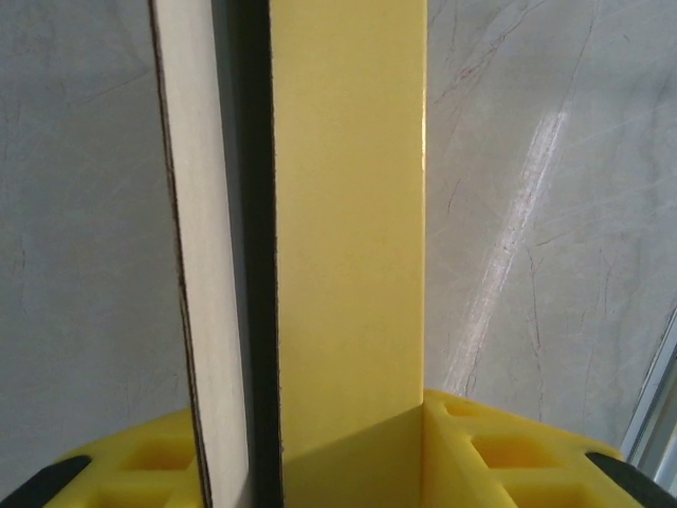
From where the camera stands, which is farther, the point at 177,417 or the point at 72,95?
the point at 72,95

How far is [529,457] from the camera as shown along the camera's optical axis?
0.068 metres

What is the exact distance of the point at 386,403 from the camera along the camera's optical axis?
0.244 feet

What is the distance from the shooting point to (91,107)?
0.657 ft

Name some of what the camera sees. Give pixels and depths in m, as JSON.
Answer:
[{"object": "yellow wall", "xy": [349, 212], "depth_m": 0.072}]

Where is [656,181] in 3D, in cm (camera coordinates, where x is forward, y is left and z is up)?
(20.9, -16.5, 3.8)

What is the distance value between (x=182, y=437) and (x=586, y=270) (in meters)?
0.214

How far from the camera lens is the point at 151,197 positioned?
205mm

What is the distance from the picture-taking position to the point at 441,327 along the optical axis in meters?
0.216

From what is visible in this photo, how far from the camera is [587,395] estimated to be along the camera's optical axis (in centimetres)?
22.1

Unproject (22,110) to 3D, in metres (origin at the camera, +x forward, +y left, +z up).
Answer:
(0.200, 0.151, 0.070)

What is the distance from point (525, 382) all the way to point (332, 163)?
200mm

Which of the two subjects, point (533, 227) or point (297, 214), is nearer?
point (297, 214)

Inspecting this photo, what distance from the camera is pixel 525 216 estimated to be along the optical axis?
0.210 metres

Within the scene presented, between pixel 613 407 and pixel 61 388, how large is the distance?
0.294m

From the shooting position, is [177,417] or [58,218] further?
[58,218]

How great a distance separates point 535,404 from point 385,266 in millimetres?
195

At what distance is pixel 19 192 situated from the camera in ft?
0.669
